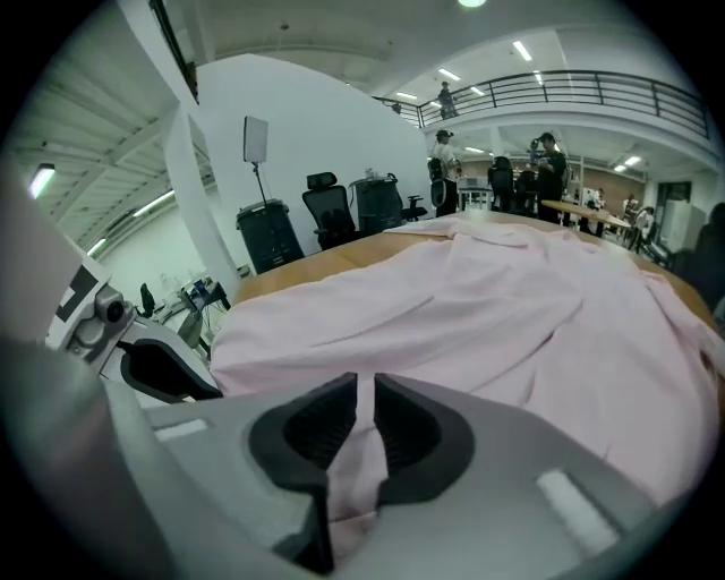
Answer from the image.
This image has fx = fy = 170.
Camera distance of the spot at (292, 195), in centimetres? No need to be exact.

213 cm.

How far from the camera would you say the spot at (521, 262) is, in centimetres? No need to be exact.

The depth is 23 cm.

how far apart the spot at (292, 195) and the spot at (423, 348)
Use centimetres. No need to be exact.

Estimated: 265 cm.

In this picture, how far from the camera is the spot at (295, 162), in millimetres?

Estimated at 1965 mm.

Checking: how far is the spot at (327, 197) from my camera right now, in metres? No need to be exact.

1.75 m or so.

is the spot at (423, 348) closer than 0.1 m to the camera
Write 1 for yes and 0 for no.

0

